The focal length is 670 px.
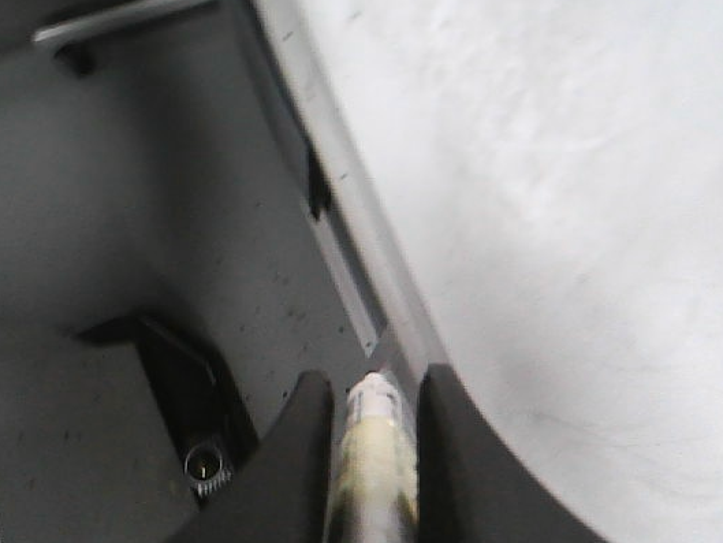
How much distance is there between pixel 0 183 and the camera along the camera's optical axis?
1.23m

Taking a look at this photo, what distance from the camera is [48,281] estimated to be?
1.20 metres

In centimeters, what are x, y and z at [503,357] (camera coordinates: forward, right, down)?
(26.9, 5.7, 3.4)

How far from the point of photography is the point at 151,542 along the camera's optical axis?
68.2 cm

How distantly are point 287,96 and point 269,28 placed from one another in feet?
0.11

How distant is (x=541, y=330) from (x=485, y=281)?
0.097 feet

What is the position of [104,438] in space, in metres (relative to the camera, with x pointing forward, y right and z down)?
(0.721, -0.269, 0.174)

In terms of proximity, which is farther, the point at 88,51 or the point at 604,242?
the point at 88,51

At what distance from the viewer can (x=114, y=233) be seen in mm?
1222

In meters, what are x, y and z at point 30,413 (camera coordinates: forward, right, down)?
(0.626, -0.301, 0.129)

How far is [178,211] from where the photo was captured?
122.6 cm

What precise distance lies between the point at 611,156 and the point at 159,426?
0.76 metres

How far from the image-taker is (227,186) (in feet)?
4.02

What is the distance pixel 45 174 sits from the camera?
1243mm

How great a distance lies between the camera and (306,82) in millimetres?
319

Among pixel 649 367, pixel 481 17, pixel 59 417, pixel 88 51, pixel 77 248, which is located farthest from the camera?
pixel 88 51

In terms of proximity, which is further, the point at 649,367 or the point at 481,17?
the point at 481,17

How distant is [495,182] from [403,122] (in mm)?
52

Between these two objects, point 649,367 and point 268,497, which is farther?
point 649,367

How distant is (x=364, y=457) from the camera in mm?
97

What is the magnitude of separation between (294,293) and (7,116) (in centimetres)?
64.0

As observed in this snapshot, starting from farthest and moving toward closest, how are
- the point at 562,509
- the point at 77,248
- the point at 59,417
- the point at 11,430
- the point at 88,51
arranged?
the point at 88,51, the point at 77,248, the point at 59,417, the point at 11,430, the point at 562,509

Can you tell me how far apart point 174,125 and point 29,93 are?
11.04 inches
